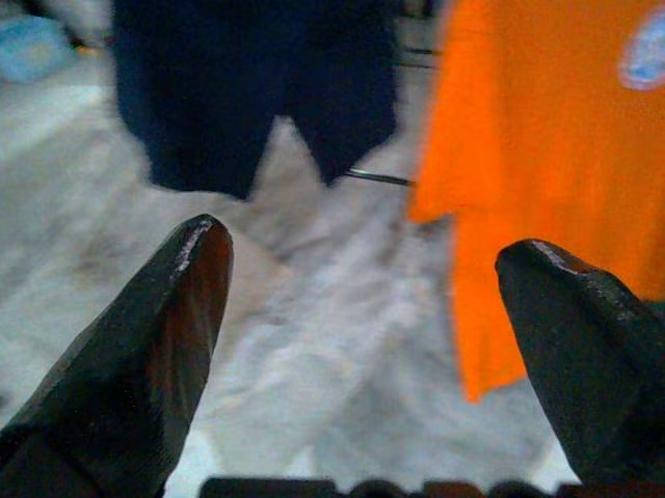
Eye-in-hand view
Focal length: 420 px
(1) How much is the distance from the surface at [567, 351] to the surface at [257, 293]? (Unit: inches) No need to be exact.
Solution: approximately 35 inches
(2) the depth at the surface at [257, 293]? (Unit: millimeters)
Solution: approximately 946 millimeters
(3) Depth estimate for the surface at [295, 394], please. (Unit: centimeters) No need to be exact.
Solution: approximately 79 centimeters
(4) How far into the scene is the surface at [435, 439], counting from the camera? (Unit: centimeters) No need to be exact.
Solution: approximately 72 centimeters
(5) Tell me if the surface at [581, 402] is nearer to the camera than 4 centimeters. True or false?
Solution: false
